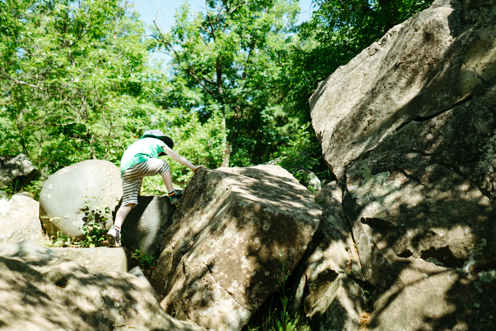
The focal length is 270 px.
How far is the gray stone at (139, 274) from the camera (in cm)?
325.0
